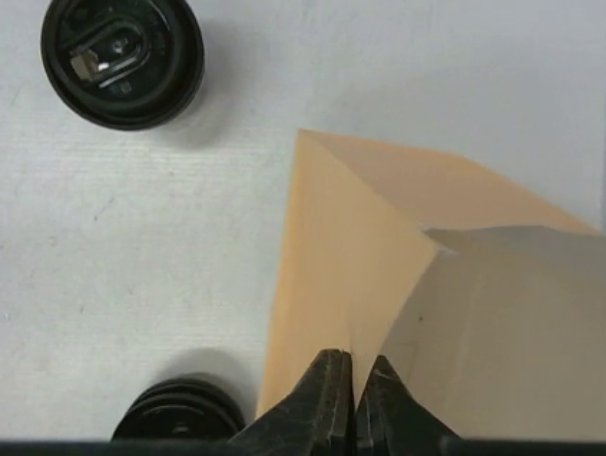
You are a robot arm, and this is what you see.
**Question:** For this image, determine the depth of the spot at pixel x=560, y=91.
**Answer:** approx. 42.9 centimeters

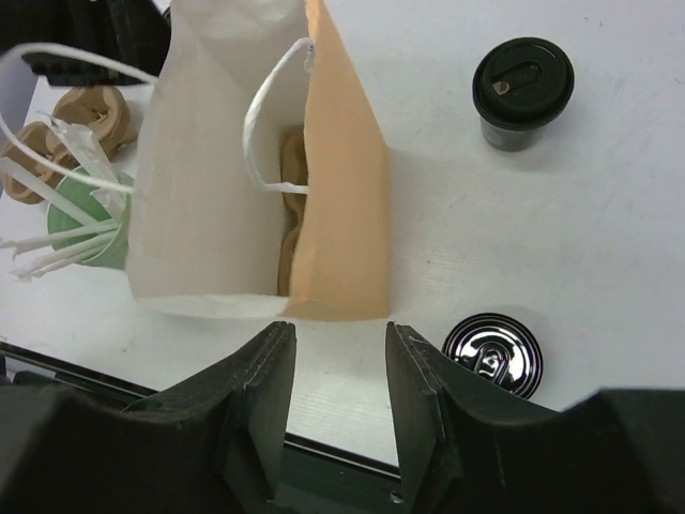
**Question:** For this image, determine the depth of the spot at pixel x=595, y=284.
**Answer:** approx. 42.4 centimeters

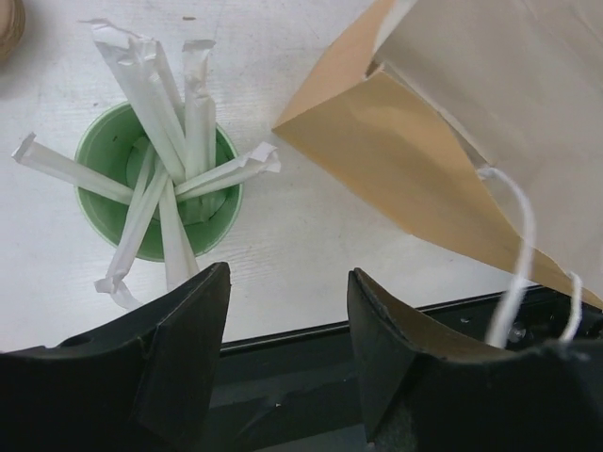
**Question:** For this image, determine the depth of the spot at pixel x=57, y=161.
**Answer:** approx. 20.0 centimeters

